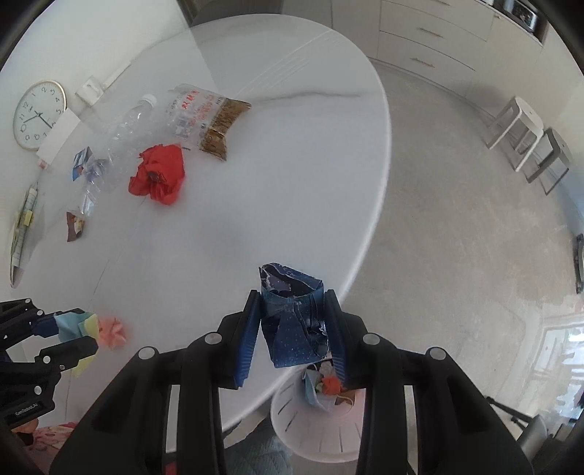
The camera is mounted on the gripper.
range to the point at column 384, row 219: 92.9 cm
camera depth of the bin at column 318, row 430: 37.2 cm
the point at column 109, row 224 depth: 22.8 cm
distance the point at column 291, row 92 to the bin at column 318, row 430: 63.8 cm
estimated 3D distance, the point at column 172, row 115 to the point at column 289, row 420: 54.7 cm
depth order the point at column 403, row 272 vs the point at column 291, row 92 - farther: the point at column 403, row 272
the point at column 172, row 115 depth from viewpoint: 18.5 cm
